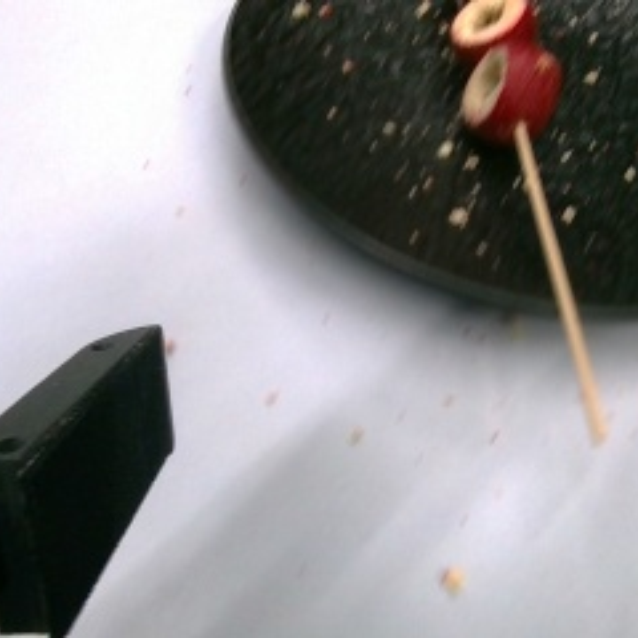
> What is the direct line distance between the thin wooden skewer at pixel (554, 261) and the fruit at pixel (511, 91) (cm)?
6 cm.
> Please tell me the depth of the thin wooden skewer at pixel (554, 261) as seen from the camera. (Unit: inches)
6 in.
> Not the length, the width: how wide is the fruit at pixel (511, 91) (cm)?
3 cm.
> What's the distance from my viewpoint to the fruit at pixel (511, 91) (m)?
0.17 m.
